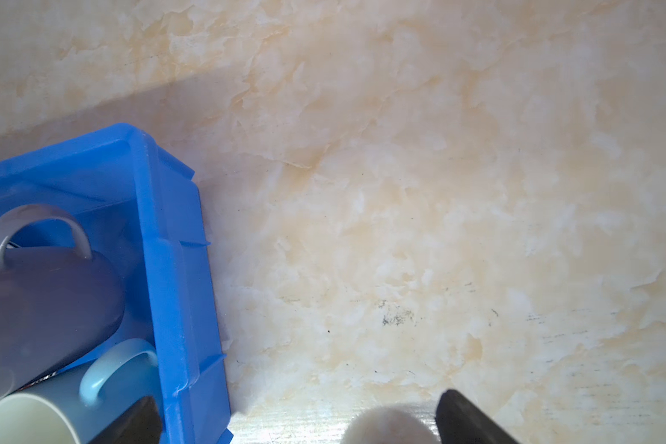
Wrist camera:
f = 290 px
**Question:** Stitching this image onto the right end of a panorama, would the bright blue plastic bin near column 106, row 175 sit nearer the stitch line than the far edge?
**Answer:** Yes.

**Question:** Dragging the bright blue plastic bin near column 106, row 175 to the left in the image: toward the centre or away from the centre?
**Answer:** Away from the centre.

